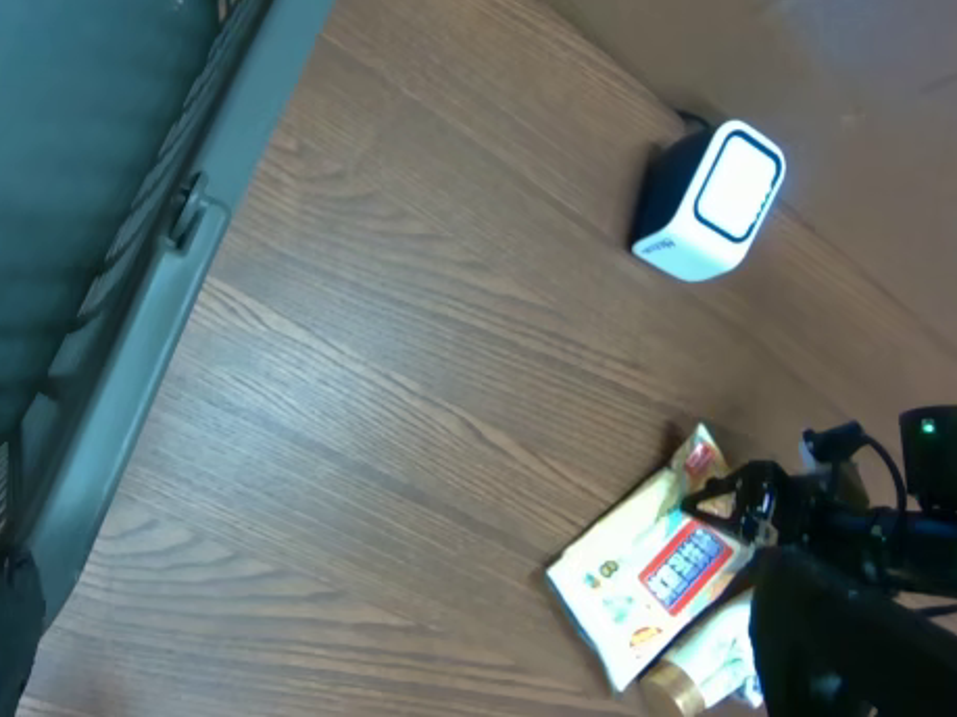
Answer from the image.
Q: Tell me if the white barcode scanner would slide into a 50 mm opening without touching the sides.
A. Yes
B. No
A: B.
